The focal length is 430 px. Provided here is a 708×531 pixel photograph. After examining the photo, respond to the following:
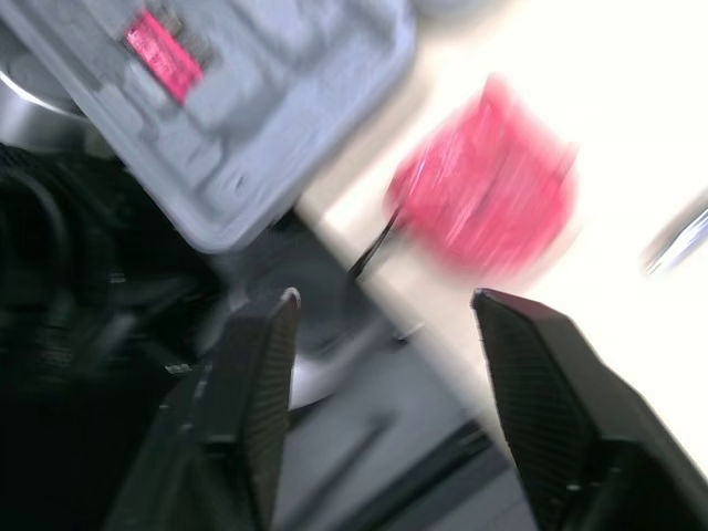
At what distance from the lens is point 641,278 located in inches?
6.14

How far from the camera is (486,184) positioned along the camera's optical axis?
15.2cm

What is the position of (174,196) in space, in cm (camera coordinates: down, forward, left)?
(-2.9, 17.5, 7.2)

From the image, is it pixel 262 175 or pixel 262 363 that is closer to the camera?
pixel 262 363

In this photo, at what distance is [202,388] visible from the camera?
63mm

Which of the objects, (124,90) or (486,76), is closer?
(486,76)

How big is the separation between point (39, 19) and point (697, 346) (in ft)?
1.03

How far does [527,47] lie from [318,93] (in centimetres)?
8.5

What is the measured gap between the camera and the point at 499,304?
88 millimetres

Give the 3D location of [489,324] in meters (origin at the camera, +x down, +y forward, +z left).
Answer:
(0.012, 0.095, -0.030)

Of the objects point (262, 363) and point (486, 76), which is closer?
point (262, 363)

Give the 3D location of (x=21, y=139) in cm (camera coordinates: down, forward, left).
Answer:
(-9.2, 30.6, 23.6)

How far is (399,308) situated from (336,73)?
0.10 metres

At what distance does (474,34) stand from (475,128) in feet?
0.16

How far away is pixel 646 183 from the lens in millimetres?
157

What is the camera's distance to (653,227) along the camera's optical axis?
15.6cm

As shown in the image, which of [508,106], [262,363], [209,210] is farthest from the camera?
[209,210]

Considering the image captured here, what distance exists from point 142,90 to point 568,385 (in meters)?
0.20

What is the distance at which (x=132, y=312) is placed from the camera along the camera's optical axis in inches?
9.52

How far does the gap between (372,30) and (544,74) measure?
0.230ft

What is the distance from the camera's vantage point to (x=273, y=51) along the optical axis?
6.98 inches

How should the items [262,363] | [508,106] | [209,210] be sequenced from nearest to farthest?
[262,363] → [508,106] → [209,210]

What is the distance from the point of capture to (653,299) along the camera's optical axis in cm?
15.5
